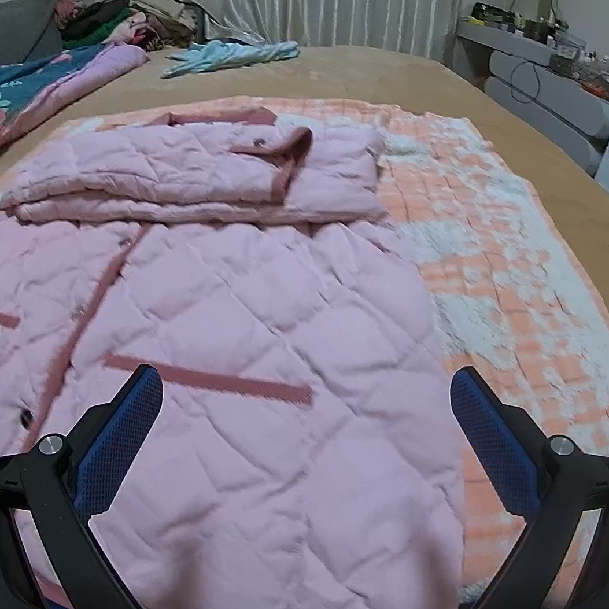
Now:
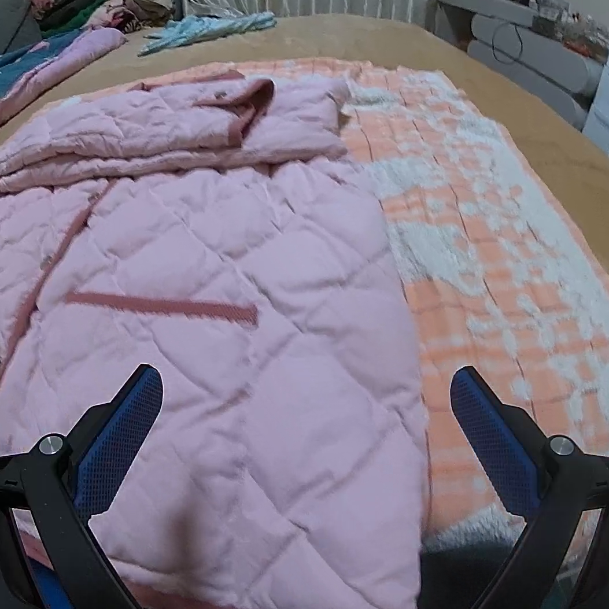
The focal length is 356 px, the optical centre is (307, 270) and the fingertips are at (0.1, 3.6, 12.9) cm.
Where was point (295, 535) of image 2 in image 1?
[353, 600]
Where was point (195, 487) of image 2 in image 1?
[259, 562]
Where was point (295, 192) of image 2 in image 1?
[340, 260]
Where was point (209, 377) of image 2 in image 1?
[268, 459]
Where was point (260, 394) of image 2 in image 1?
[318, 473]
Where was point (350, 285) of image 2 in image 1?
[400, 368]
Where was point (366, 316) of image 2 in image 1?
[416, 399]
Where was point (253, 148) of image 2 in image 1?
[295, 206]
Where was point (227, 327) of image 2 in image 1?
[283, 408]
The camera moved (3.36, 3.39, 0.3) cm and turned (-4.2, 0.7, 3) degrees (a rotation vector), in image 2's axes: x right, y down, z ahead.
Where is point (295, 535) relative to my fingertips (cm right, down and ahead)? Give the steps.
Same point in image 1: (353, 600)
Lens distortion: too large to triangulate
Depth ≈ 12.1 cm
Right of the camera ≈ -0.5 cm
Down from the camera ≈ 11.3 cm
Offset = (right, down, depth) − fingertips = (-0.5, 11.3, 12.1) − (0.1, 3.6, 12.9) = (-0.6, 7.7, -0.8) cm
Is that point where the fingertips would close? no
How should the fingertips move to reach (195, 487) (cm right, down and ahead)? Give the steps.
Same point in image 1: (259, 562)
Lens distortion: too large to triangulate
Depth ≈ 13.7 cm
Right of the camera ≈ -5.2 cm
Down from the camera ≈ 10.1 cm
Offset = (right, down, depth) − fingertips = (-5.2, 10.1, 13.7) − (0.1, 3.6, 12.9) = (-5.3, 6.5, 0.8) cm
Is that point where the fingertips would close? no
